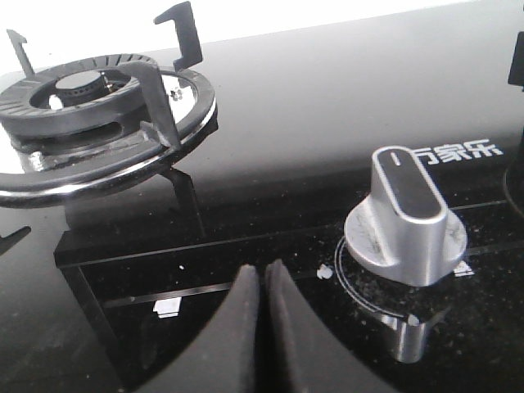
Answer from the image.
Getting the TCP in line with the silver control knob @ x=403, y=217 takes 4.5 cm to the right and 1.6 cm up.
For the fingertips to be even with the silver control knob @ x=403, y=217, the arm must advance 1.8 cm.
